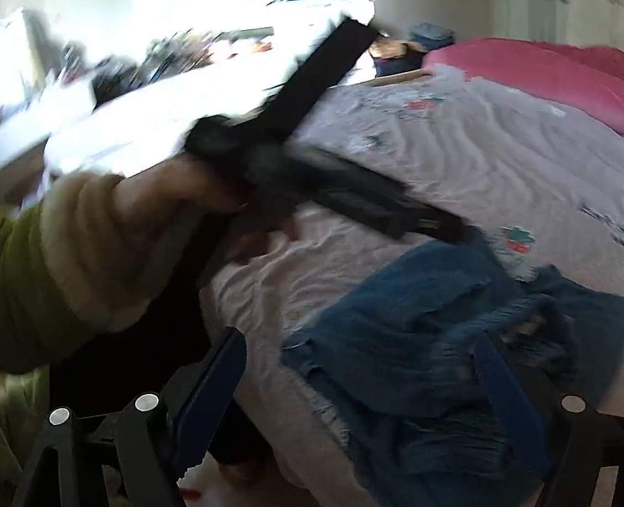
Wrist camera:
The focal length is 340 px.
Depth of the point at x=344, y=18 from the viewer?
The camera is 0.150 m from the point at x=344, y=18.
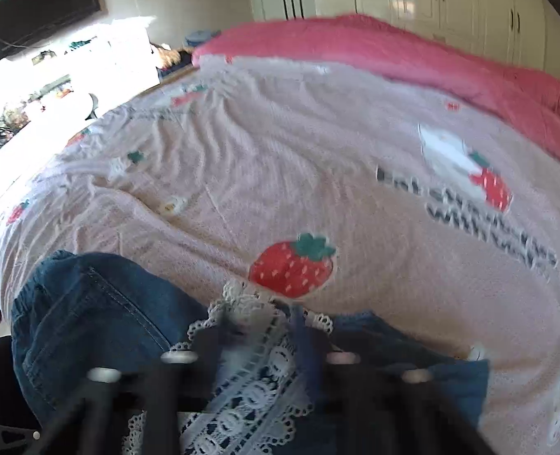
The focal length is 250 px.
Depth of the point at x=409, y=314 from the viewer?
The camera is 0.156 m from the point at x=409, y=314.
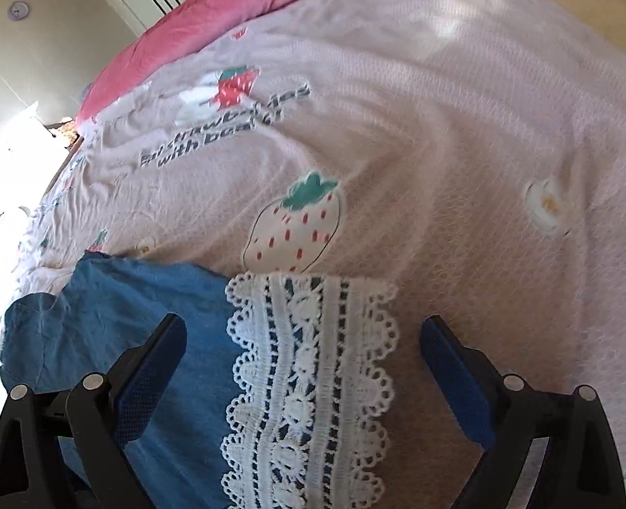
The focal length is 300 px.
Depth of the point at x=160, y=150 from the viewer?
The camera is 0.342 m from the point at x=160, y=150.
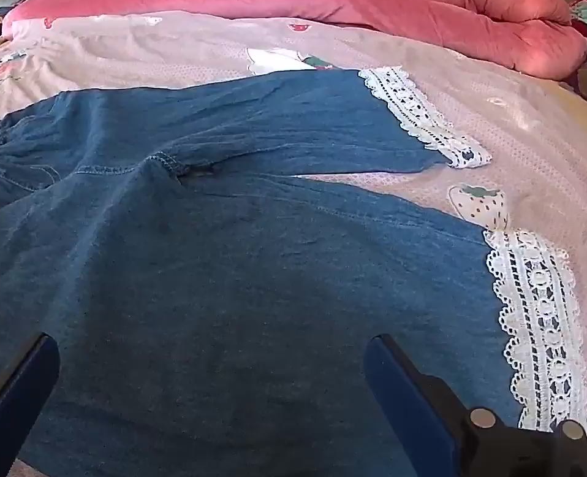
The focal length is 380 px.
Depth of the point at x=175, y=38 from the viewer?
The camera is 0.544 m from the point at x=175, y=38.
